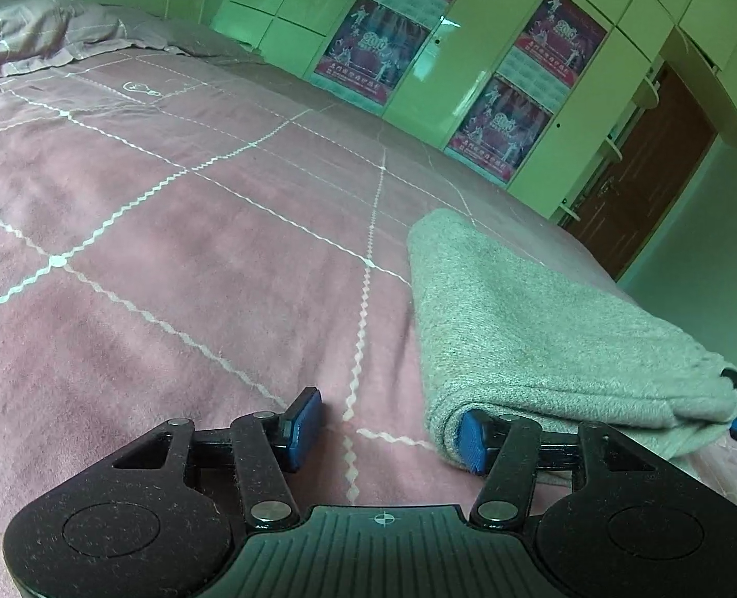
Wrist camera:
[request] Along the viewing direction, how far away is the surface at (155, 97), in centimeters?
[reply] Approximately 35.7cm.
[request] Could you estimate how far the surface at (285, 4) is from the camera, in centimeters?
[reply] 141.4cm or so.
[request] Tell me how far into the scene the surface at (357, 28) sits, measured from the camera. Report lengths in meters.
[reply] Somewhere near 1.500m.
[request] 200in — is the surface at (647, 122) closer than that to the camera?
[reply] Yep.
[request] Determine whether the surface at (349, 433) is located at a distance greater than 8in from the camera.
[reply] Nope.
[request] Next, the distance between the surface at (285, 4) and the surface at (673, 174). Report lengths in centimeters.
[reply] The distance is about 283.4cm.
